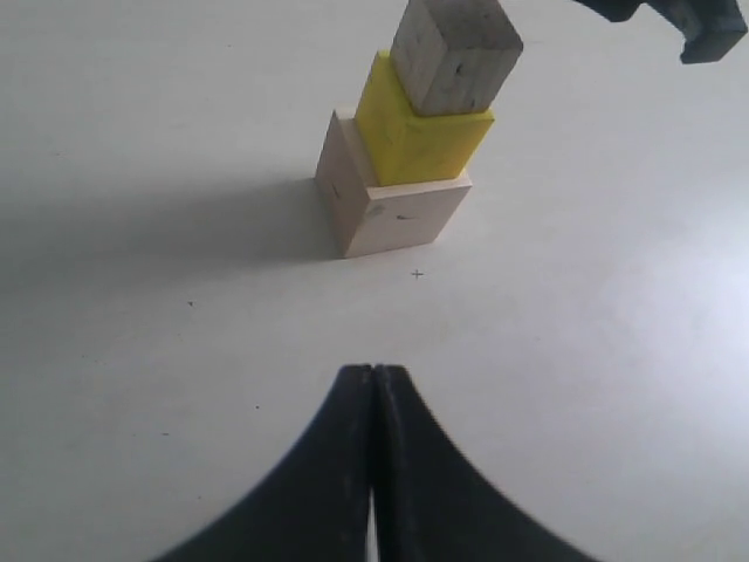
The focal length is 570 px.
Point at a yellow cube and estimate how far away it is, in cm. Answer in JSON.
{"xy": [414, 149], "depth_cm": 35.2}
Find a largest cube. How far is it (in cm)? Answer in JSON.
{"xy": [376, 217], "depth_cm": 39.3}
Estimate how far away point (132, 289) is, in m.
0.381
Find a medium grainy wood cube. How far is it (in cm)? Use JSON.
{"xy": [457, 49], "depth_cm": 29.8}
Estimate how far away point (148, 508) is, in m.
0.321
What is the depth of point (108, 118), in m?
0.446
